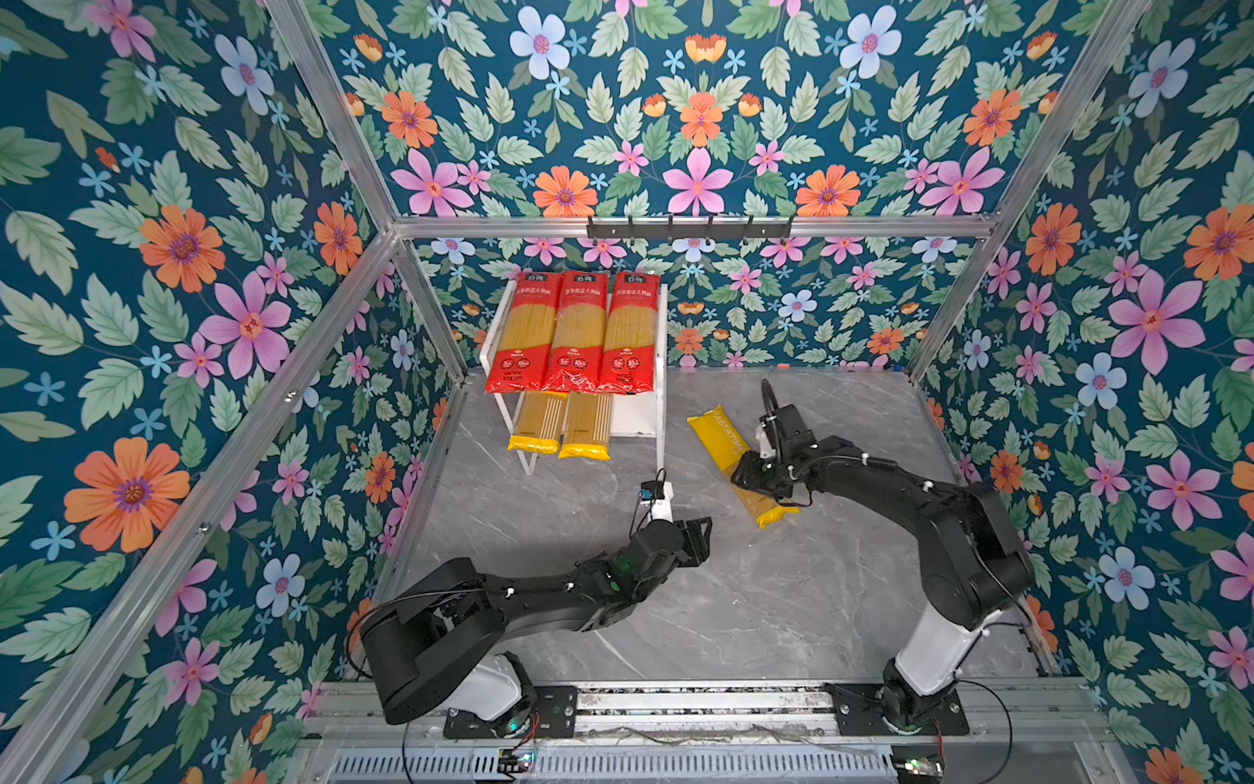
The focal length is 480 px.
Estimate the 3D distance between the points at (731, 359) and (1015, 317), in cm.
60.0
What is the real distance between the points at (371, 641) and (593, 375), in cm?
43.1
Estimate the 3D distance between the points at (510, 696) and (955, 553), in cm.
56.5
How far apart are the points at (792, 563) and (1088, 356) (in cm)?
59.5
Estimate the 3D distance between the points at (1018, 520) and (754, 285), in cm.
71.3
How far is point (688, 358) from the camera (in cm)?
124.2
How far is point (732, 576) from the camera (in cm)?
90.2
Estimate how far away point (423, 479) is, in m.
1.090
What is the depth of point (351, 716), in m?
0.773
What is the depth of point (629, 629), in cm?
84.4
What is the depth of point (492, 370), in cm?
75.5
